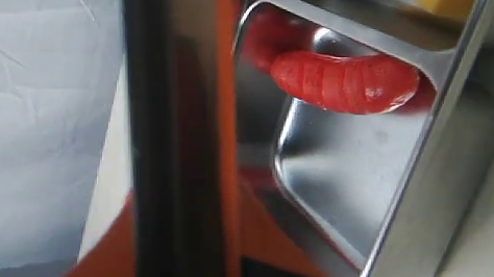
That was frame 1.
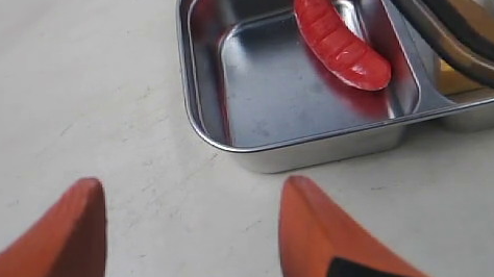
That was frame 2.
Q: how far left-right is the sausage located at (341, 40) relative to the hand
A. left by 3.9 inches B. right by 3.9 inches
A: B. right by 3.9 inches
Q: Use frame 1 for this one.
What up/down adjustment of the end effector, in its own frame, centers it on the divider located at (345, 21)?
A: Up by 0.6 inches
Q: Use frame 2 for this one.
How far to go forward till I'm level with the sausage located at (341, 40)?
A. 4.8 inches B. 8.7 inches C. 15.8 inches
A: B. 8.7 inches
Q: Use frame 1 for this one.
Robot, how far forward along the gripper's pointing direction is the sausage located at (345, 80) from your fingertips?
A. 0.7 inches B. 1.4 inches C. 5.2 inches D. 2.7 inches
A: C. 5.2 inches
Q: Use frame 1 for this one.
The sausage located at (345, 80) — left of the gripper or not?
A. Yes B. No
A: B. No
